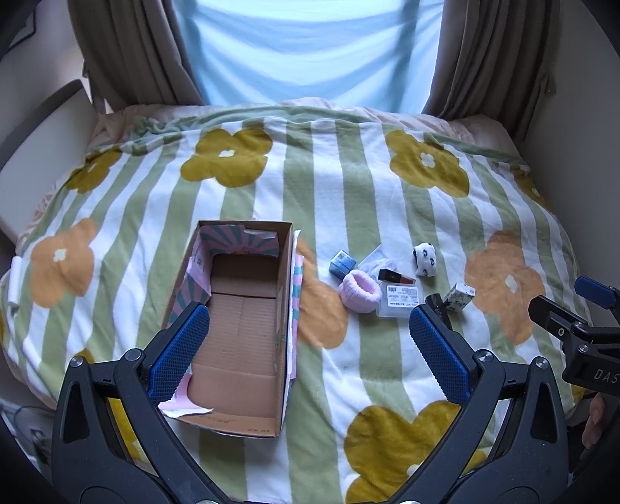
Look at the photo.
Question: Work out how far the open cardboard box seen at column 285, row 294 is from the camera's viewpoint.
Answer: 31.8 centimetres.

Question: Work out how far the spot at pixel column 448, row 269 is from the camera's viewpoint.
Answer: 45.4 centimetres.

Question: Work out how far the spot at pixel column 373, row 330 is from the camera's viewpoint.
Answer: 38.3 centimetres.

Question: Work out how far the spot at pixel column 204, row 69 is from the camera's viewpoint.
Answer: 78.1 centimetres.

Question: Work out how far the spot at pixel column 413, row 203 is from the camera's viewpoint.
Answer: 51.4 centimetres.

